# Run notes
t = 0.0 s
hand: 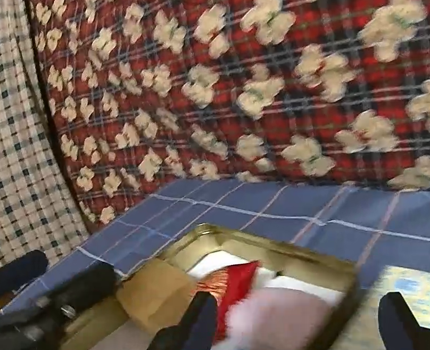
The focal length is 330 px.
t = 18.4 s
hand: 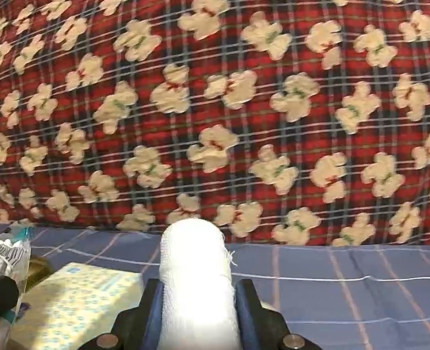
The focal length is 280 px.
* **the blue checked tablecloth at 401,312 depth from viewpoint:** 242 mm
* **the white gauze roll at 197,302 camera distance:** 99 mm
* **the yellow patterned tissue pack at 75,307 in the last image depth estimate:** 185 mm
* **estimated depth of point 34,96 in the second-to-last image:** 886 mm
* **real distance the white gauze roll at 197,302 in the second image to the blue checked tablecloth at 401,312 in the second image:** 283 mm
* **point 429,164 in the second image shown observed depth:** 382 mm
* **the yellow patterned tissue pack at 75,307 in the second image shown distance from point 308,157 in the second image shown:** 375 mm
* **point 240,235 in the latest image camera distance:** 464 mm
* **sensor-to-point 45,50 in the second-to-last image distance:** 852 mm
